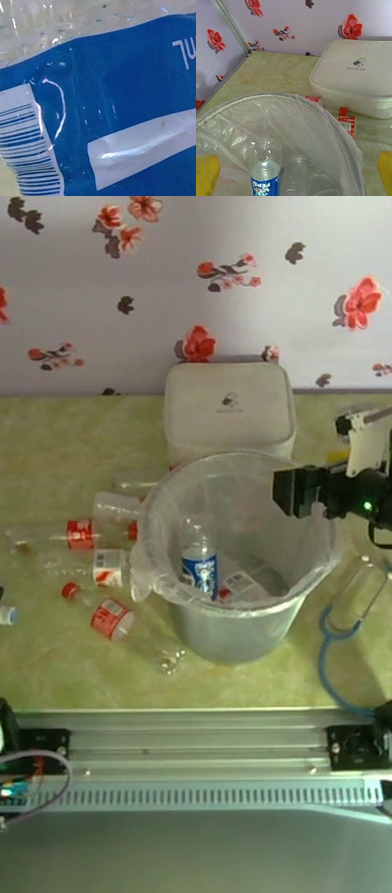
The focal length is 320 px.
Query: What is the depth value of the blue label @ column 125, row 166?
Result: roughly 6.5 cm
Query: From this vantage point, how far off is the spot at column 144, row 138?
Result: roughly 6.6 cm
Query: what depth is the spot at column 178, row 161 at
Result: roughly 6.7 cm
Query: I need to know: is the spot at column 176, row 87 over 10 cm from the camera? Return a boolean.
Result: false
